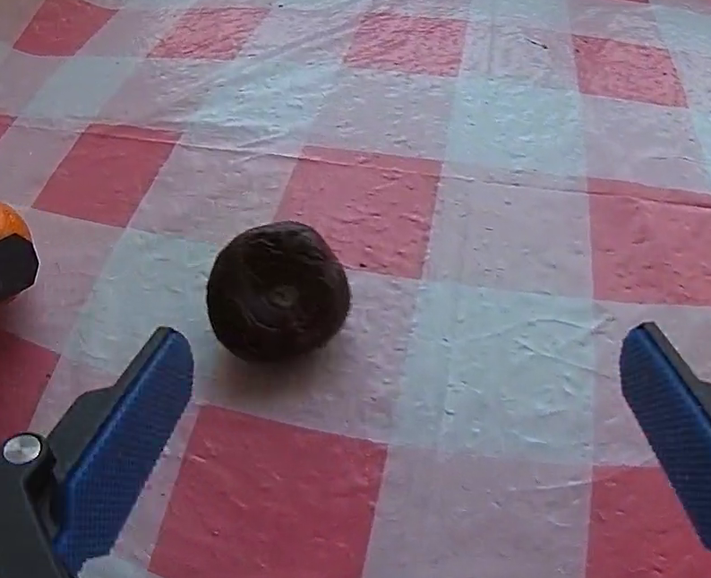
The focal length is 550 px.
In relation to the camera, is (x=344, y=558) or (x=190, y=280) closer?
(x=344, y=558)

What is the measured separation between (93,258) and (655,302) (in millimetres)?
203

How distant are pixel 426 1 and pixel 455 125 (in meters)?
0.112

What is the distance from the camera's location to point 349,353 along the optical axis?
168 millimetres

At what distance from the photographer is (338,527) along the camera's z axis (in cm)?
14.0

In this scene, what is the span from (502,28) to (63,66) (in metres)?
0.256

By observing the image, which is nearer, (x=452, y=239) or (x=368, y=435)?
(x=368, y=435)

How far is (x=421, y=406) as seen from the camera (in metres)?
0.157

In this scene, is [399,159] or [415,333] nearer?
[415,333]

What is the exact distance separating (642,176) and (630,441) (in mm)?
110

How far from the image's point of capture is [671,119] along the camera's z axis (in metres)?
0.214

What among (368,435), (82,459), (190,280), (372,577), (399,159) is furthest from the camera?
(399,159)

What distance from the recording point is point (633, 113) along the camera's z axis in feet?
0.713

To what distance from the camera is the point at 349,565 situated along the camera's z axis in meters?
0.134

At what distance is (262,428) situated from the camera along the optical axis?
0.515ft

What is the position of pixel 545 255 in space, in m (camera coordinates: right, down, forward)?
(0.065, -0.010, 0.181)

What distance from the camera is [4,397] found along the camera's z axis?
0.541ft

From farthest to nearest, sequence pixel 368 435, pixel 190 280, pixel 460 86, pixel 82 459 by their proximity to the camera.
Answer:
pixel 460 86
pixel 190 280
pixel 368 435
pixel 82 459

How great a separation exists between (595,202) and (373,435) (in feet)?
0.388

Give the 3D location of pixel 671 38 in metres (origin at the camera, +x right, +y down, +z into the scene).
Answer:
(0.179, -0.136, 0.252)

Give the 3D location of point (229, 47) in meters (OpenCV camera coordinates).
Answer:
(-0.069, -0.124, 0.267)

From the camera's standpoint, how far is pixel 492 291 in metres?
0.175

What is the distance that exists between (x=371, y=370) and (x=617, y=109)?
0.162 m
